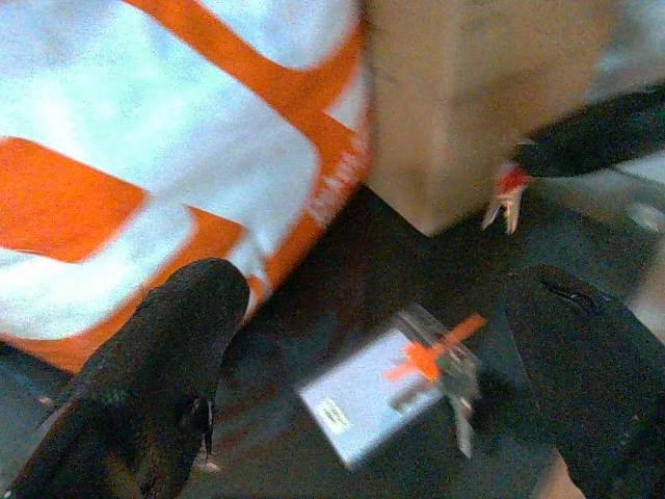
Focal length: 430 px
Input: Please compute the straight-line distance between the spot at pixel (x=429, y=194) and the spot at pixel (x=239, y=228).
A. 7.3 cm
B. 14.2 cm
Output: B. 14.2 cm
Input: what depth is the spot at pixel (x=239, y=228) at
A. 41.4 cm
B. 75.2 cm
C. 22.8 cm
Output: C. 22.8 cm
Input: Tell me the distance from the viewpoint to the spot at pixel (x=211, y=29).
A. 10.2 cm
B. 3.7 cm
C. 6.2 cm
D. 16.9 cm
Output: D. 16.9 cm
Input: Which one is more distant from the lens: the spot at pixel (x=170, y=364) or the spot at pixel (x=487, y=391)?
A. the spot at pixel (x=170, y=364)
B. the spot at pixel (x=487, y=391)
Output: B. the spot at pixel (x=487, y=391)
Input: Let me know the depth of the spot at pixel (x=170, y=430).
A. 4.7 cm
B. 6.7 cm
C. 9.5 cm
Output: B. 6.7 cm
